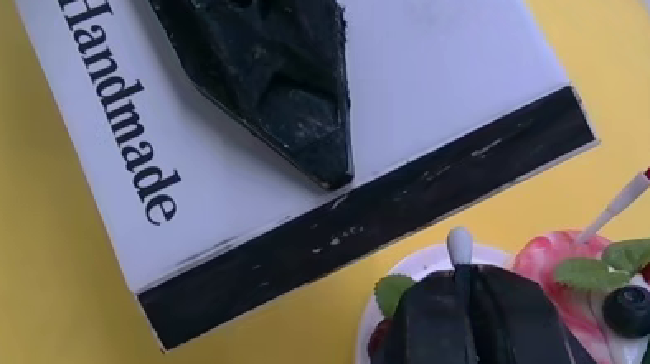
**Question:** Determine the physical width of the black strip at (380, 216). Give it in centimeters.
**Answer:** I'd estimate 1.1 cm.

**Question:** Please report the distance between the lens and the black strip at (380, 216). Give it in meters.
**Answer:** Roughly 0.110 m from the viewpoint.

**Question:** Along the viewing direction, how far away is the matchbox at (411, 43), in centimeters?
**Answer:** It's roughly 11.3 cm from the lens.

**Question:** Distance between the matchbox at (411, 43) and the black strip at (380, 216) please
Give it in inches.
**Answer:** approx 1.2 in

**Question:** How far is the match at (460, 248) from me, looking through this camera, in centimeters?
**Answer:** Estimated at 11.0 cm.

